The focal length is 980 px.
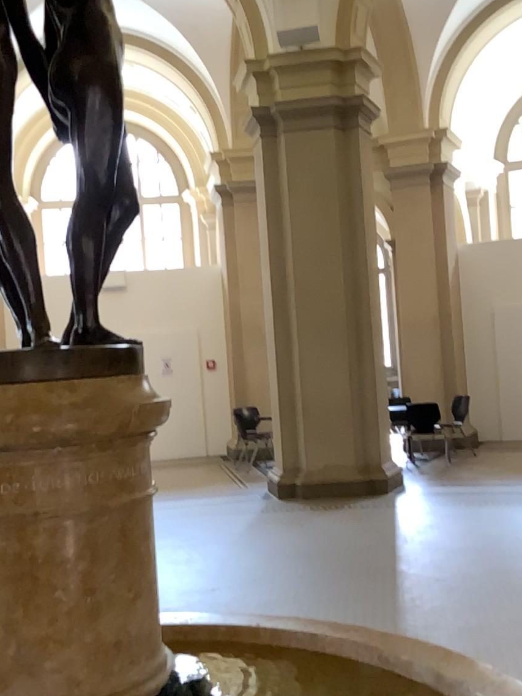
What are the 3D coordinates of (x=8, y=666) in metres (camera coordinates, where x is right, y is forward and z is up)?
(-0.42, 1.61, -0.53)

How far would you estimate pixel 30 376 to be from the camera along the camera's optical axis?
1.62 metres

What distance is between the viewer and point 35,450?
160cm

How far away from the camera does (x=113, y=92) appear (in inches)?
70.8

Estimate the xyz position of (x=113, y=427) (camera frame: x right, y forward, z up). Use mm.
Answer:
(-255, 1683, -137)

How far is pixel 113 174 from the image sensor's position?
71.7 inches

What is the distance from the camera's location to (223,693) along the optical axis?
6.23 ft

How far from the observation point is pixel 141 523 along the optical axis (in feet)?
5.81

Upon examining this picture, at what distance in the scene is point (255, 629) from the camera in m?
2.55

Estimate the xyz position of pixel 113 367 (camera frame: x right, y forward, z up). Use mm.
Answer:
(-262, 1732, -35)

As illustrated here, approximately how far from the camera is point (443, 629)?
460 centimetres

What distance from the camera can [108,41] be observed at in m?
1.77
